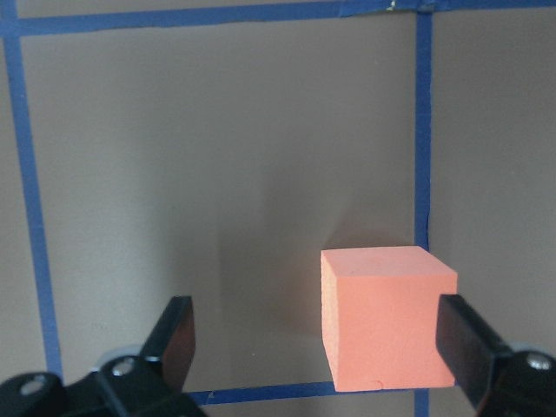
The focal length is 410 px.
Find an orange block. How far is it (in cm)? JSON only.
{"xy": [380, 291], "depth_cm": 20.1}
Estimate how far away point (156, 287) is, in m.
0.257
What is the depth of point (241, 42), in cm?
23.9
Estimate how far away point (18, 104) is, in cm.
24.1
